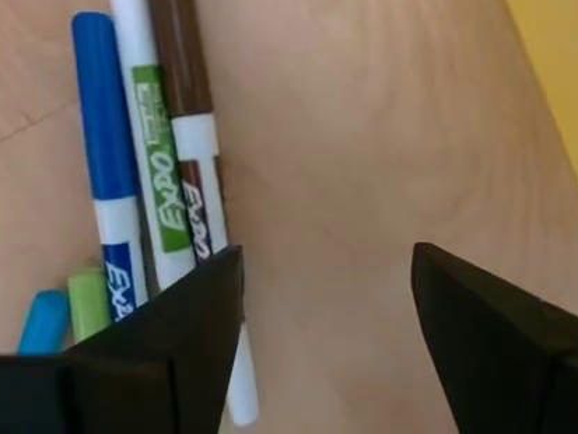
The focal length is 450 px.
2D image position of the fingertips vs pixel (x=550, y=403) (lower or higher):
higher
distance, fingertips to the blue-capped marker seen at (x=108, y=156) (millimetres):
61
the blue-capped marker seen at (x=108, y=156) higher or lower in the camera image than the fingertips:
higher
